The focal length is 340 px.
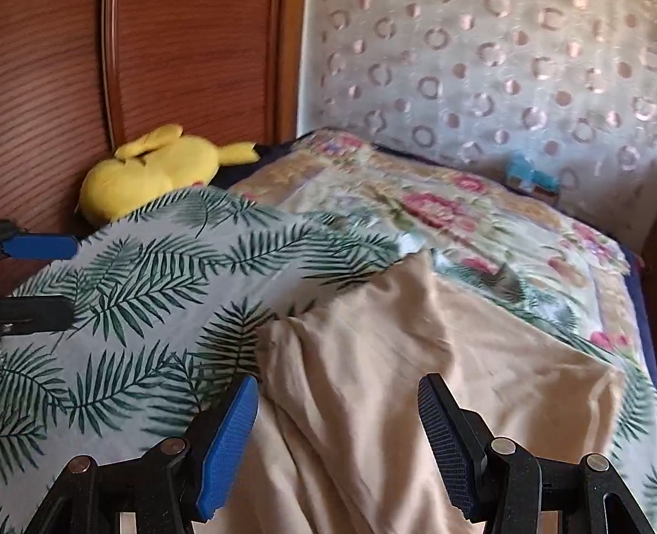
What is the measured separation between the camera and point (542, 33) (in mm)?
1237

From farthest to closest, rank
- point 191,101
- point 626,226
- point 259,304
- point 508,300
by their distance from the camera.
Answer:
point 626,226
point 191,101
point 508,300
point 259,304

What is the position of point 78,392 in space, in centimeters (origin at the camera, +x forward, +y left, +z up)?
(22.2, 21.8, -10.2)

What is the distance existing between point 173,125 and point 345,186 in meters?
0.609

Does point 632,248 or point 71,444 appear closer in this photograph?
point 71,444

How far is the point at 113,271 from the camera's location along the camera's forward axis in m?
0.344

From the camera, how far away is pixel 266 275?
36.3 centimetres

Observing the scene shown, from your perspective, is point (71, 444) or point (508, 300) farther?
point (508, 300)

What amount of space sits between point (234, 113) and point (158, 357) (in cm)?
109.8

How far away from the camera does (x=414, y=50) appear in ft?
5.489

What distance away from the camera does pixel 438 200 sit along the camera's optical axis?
1139 mm

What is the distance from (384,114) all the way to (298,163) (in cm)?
105.2

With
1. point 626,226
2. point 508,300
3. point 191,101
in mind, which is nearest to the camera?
point 508,300

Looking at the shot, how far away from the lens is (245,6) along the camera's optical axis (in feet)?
3.023

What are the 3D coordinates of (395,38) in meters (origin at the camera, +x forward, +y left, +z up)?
(1.682, -0.382, 1.374)

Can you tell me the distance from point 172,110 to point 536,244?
123.3 cm

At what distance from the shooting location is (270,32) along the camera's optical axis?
3.549 ft

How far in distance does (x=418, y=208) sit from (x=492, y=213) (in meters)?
0.288

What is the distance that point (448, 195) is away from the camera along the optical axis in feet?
3.878

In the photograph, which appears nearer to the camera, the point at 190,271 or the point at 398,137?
the point at 190,271

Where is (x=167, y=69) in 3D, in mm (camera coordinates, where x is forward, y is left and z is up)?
(809, 477, 595)

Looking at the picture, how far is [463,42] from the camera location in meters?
1.505

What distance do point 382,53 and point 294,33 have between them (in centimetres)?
57.4
